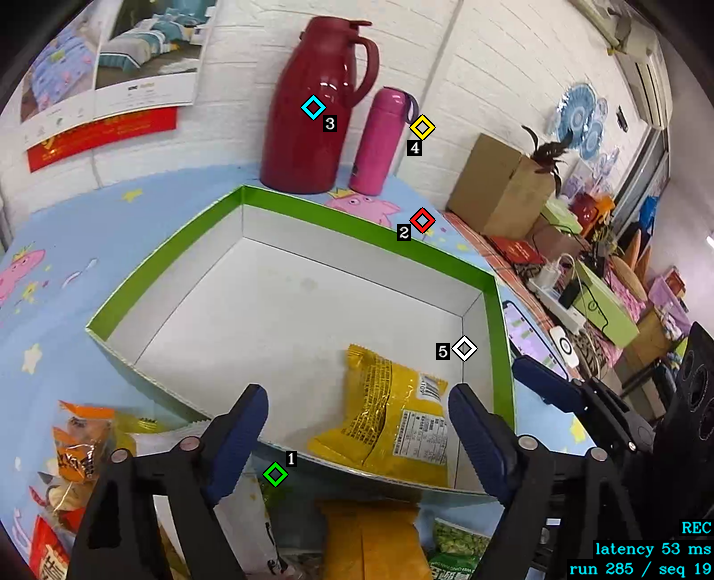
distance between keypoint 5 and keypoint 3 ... 15in
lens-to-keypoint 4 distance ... 20in
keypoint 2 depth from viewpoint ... 17in
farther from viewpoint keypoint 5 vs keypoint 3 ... Keypoint 3
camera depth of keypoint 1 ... 6in
